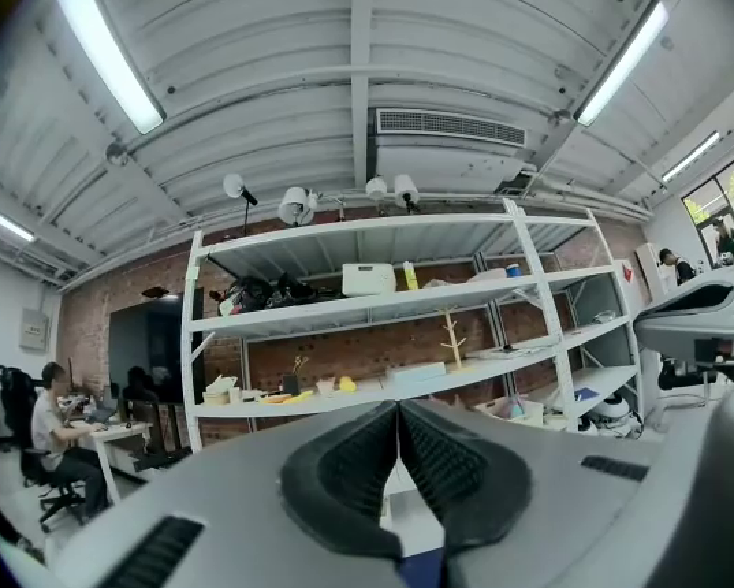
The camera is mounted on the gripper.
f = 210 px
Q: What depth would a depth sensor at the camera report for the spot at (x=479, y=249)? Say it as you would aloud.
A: One hundred fifty-one centimetres
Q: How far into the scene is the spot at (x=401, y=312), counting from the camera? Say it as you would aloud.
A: One hundred twenty-nine centimetres
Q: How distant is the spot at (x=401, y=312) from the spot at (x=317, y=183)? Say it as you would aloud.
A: One hundred fifty-five centimetres
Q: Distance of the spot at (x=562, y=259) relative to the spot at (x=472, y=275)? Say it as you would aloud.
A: One hundred twenty-eight centimetres
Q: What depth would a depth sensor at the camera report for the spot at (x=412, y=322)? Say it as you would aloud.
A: One hundred fifty-four centimetres
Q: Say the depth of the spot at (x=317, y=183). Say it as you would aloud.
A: One hundred ninety-four centimetres
